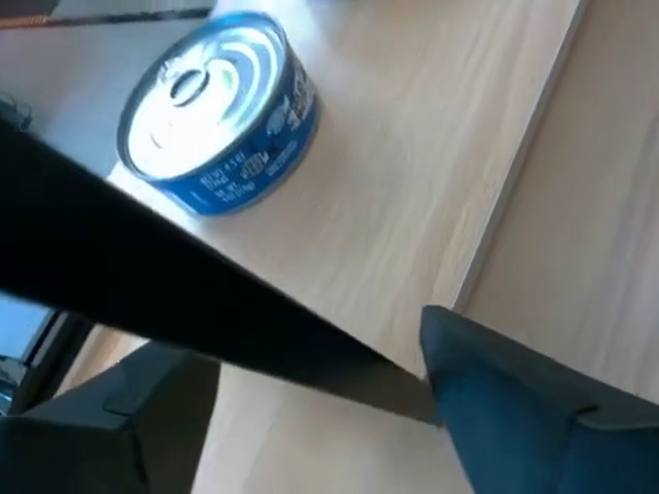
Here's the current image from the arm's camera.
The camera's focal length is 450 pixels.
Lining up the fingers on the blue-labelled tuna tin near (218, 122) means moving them 3.8 centimetres left and 4.3 centimetres up.
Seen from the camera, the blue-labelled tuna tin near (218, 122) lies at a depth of 17.9 centimetres.
